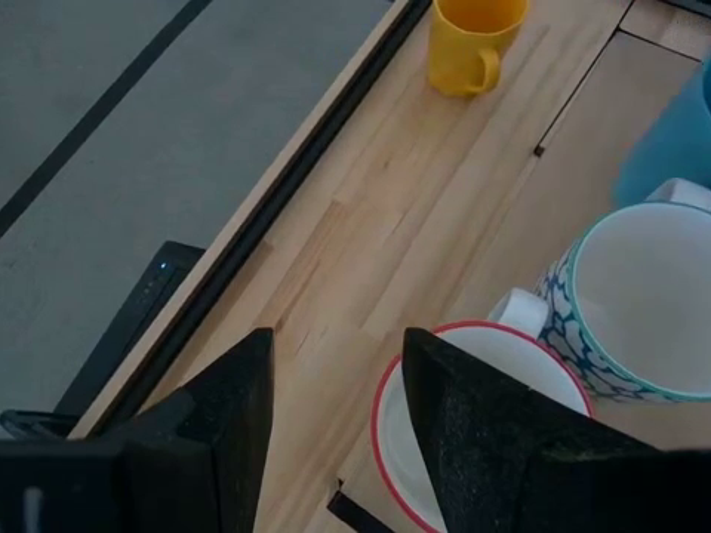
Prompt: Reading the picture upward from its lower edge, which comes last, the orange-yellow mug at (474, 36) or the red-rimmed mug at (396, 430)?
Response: The orange-yellow mug

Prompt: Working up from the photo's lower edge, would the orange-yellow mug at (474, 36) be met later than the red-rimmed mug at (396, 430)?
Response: Yes

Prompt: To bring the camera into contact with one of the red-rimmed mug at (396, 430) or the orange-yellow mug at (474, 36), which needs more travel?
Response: The orange-yellow mug

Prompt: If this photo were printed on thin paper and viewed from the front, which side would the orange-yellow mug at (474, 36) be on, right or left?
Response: Right

